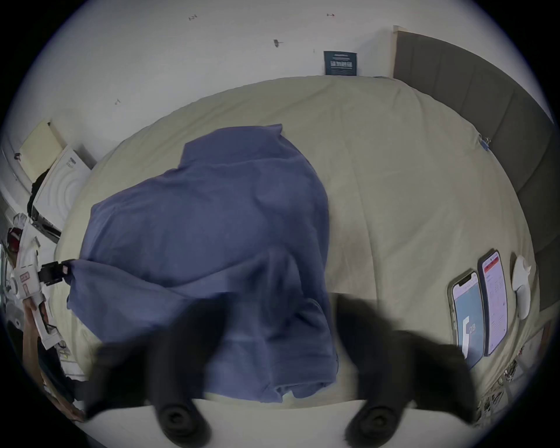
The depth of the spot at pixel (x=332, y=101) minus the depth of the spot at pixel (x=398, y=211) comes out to one hundred fifty-two millimetres.
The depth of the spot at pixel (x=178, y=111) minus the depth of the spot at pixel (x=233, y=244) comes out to three hundred eighty-two millimetres.
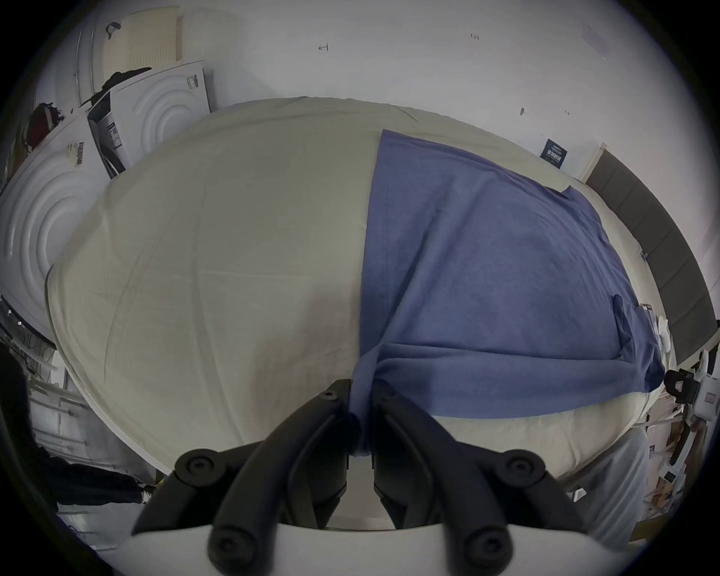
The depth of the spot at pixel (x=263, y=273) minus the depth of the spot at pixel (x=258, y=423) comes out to fifty-seven millimetres.
